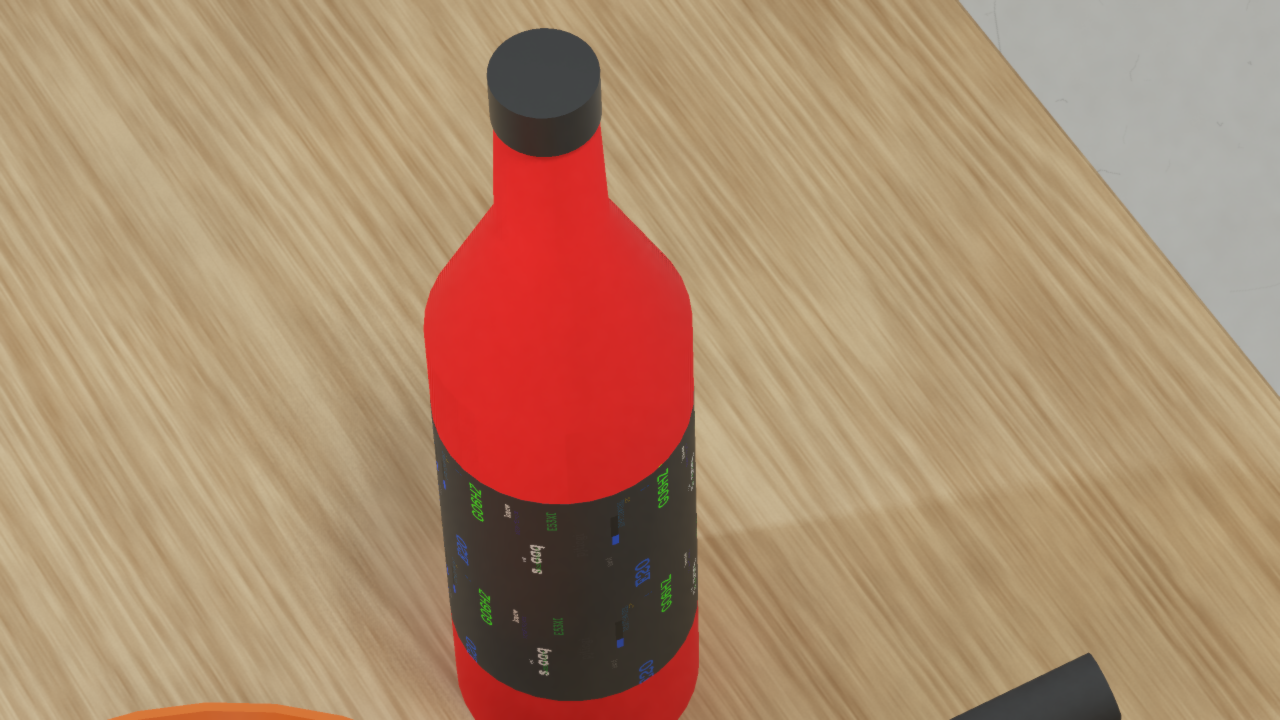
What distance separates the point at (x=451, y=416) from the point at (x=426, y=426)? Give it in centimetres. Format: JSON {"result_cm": 21}
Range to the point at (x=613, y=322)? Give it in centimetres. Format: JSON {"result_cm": 139}
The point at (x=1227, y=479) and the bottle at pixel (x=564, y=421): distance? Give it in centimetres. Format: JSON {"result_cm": 30}
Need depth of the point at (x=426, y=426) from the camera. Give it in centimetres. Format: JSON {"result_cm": 163}
